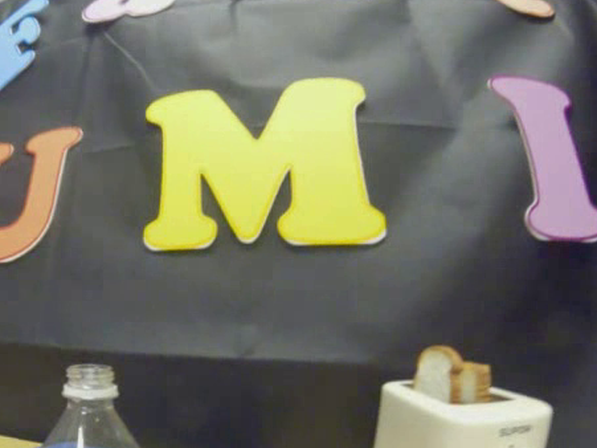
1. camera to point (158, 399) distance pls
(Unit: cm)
around 58.5 centimetres
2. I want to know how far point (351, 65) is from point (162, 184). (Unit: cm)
around 41.2 centimetres
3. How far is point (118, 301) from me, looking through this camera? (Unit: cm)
around 63.1 centimetres
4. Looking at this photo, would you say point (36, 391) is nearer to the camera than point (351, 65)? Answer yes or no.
yes
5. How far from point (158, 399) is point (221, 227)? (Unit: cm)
around 31.8 centimetres
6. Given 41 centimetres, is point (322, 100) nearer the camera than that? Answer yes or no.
no
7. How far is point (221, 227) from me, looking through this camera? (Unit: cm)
around 66.5 centimetres
